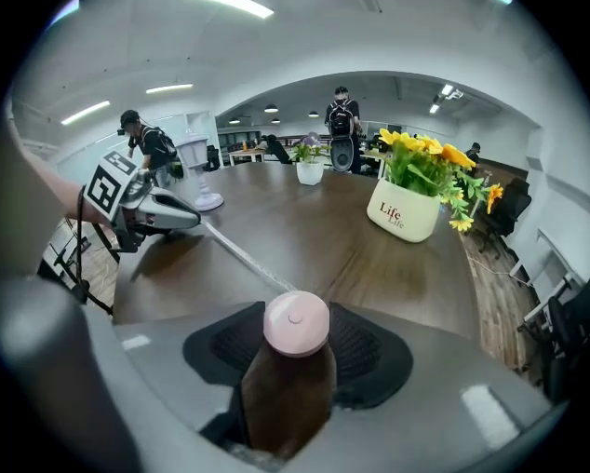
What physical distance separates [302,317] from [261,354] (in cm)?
6.6

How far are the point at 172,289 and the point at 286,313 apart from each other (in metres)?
0.148

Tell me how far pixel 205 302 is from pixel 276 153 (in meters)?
2.499

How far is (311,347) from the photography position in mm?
79

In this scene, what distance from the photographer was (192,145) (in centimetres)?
22.2

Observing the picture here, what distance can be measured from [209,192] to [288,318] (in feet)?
1.156

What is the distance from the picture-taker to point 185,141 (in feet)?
0.701

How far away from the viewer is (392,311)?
0.363 ft

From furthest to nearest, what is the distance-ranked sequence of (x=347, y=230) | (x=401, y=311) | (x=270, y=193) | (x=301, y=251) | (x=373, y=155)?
1. (x=373, y=155)
2. (x=270, y=193)
3. (x=347, y=230)
4. (x=301, y=251)
5. (x=401, y=311)

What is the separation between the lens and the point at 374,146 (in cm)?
217.0

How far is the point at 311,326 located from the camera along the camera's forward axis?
3.40 inches

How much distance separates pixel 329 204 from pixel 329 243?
13.9cm

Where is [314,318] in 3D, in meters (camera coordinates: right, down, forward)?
(0.013, 0.058, 0.090)

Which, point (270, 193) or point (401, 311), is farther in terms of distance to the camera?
point (270, 193)

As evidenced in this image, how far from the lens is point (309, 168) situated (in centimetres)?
38.5

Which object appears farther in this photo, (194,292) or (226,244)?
(226,244)

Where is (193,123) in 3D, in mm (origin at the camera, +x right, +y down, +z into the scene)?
(-3647, -3994, 3460)

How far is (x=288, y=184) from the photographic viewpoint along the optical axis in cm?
43.8

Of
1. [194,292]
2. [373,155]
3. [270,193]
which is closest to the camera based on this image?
[194,292]

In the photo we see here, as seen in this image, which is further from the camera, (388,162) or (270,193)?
(270,193)

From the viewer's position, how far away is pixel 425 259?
0.519 feet

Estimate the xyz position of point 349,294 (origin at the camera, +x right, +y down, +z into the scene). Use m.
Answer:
(0.056, 0.060, 0.132)

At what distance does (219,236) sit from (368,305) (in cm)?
23.3
